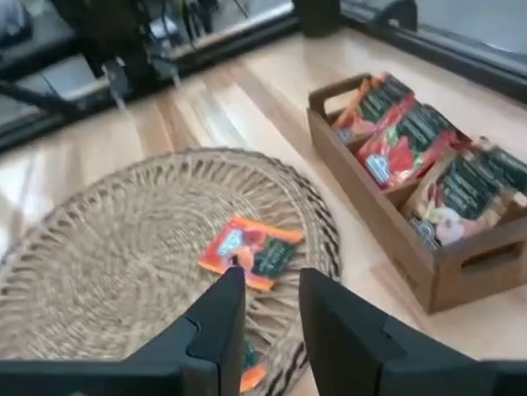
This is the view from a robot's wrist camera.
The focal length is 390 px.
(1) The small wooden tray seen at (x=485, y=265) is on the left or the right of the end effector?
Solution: right
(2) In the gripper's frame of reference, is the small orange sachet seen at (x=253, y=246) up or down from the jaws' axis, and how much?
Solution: down by 9.1 cm
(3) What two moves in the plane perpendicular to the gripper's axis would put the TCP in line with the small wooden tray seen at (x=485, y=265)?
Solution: right by 14.9 cm, down by 6.0 cm
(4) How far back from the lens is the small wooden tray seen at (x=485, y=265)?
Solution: approximately 24.4 cm
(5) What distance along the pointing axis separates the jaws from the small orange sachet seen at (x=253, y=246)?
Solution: approximately 21.4 cm
